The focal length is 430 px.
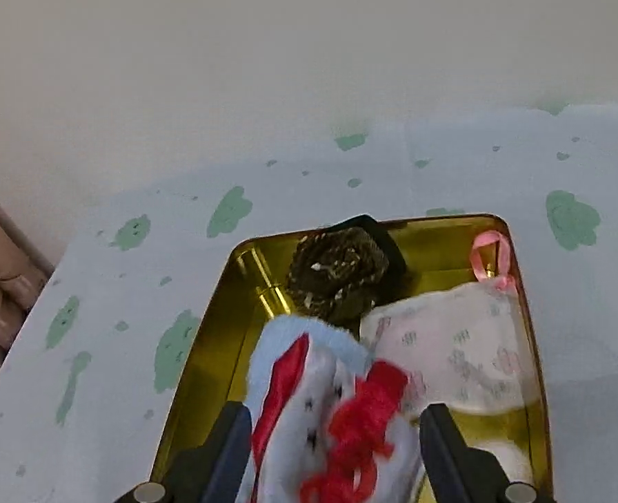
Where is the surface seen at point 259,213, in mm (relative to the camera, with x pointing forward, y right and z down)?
(388, -45, -35)

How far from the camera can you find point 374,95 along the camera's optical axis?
1.305ft

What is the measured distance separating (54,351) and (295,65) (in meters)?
0.36

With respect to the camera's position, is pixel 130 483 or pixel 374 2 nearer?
pixel 130 483

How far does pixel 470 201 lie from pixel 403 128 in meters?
0.13

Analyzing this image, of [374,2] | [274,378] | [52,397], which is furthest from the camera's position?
[374,2]

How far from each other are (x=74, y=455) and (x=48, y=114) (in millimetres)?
418

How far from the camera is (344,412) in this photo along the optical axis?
168 millimetres

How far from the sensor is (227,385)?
0.24 m

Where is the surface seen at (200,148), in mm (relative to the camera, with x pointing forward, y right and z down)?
(471, -125, -119)

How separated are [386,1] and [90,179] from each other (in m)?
0.43

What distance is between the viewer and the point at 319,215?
35.9 centimetres

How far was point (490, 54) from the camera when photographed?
343 millimetres

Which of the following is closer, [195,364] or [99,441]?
[195,364]

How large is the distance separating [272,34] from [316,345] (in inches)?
12.25

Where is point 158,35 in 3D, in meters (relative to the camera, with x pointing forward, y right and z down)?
(0.375, -0.154, -0.222)

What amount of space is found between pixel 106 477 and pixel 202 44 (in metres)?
0.38

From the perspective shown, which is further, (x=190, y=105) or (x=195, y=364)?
(x=190, y=105)

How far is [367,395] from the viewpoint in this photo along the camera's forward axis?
0.17m

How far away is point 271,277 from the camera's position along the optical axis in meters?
0.29

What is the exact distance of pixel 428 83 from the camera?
0.38 metres

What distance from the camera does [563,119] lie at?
0.35 meters

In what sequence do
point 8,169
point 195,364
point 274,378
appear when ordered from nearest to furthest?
1. point 274,378
2. point 195,364
3. point 8,169
